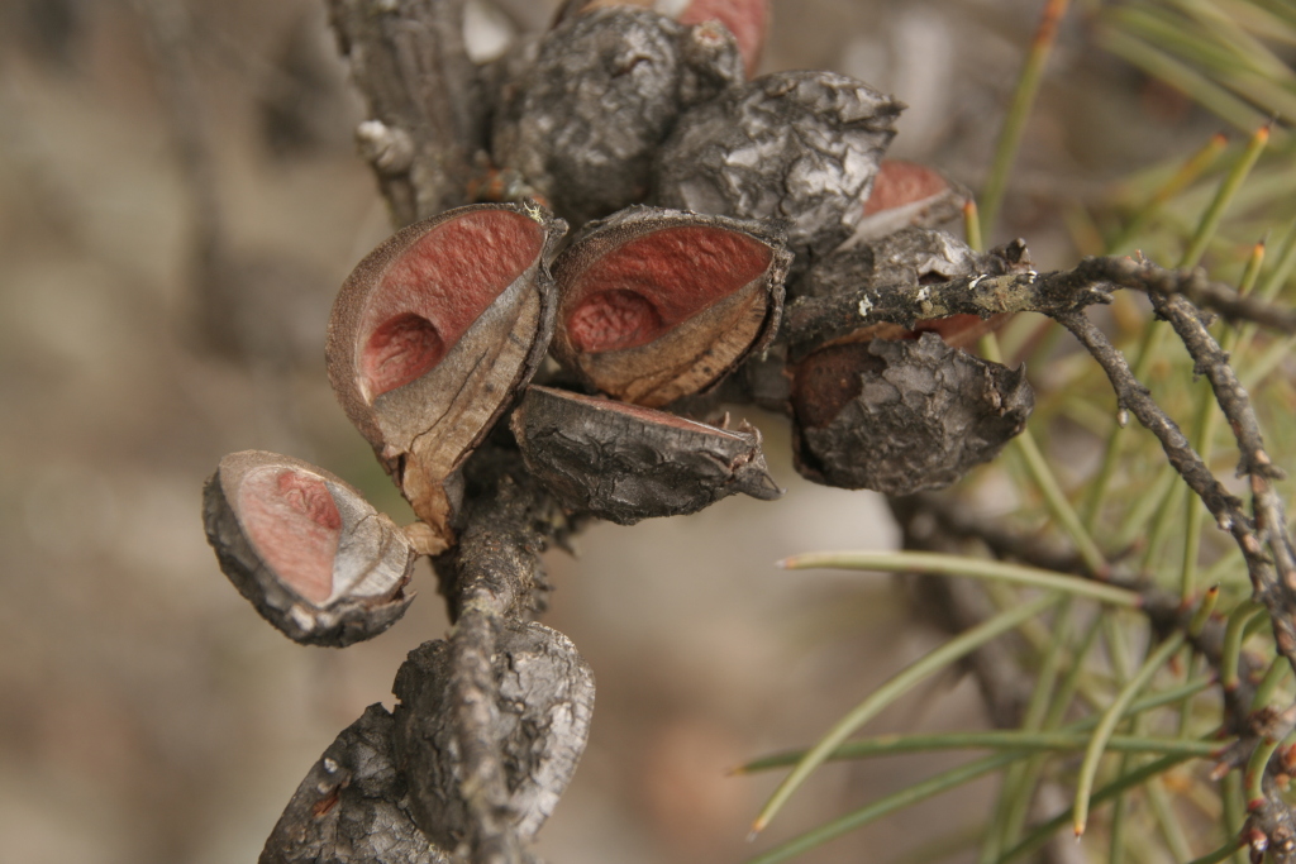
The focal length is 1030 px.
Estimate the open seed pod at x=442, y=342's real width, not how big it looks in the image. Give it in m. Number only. 0.019
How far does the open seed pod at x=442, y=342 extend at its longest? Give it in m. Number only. 0.032
